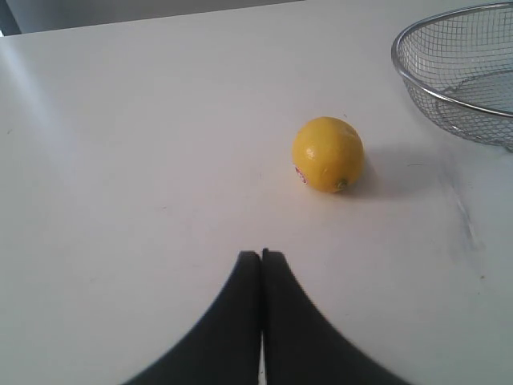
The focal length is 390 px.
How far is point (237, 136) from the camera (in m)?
0.391
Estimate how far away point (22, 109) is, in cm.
46.7
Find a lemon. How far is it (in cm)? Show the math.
Pixel: (327, 154)
Edge pixels: (311, 120), (345, 187)
Apparent span = sqrt((345 - 311)^2 + (187 - 120)^2) = 75 px
True span ≈ 5.9 cm
Depth = focal length * true span / apparent span = 390 * 5.9 / 75 = 30.7 cm
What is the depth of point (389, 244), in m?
0.278
